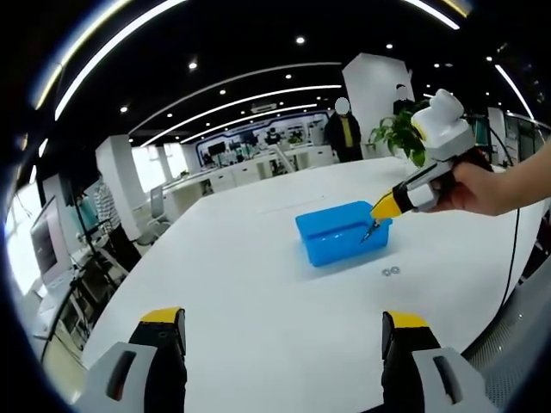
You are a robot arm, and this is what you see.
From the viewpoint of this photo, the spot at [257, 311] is 249 mm away.
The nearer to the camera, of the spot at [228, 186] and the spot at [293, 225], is the spot at [293, 225].
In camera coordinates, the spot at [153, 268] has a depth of 420 mm.
